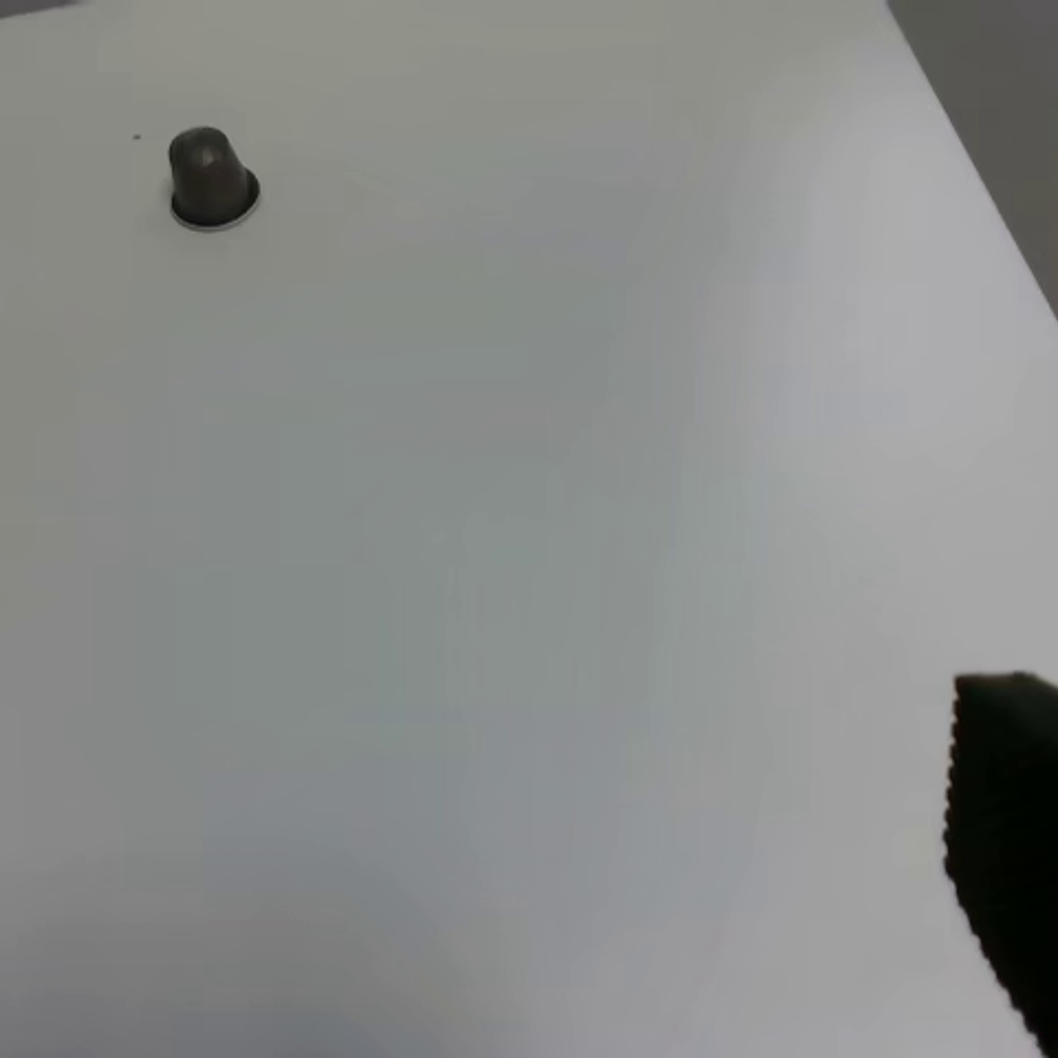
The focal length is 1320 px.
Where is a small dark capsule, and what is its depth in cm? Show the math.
Pixel: (214, 177)
Endpoints: (211, 128), (216, 227)
Span in pixels = sqrt((216 - 211)^2 + (227 - 128)^2) = 99 px
Physical span ≈ 3.9 cm
Distance from the camera = focal length * physical span / span in pixels = 1320 * 3.9 / 99 = 52.0 cm
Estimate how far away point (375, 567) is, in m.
0.439
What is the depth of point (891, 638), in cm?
41.5
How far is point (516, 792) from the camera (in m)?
0.386
